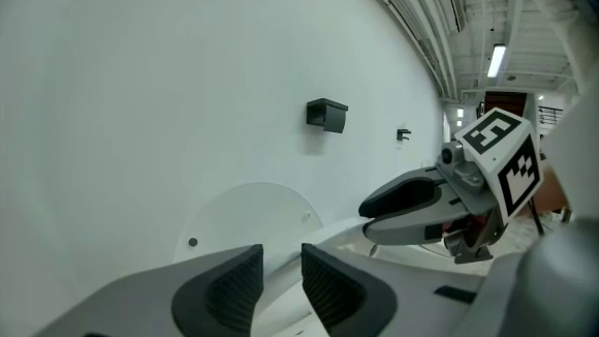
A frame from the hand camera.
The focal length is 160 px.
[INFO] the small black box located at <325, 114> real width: 0.117m
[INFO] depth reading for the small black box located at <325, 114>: 0.603m
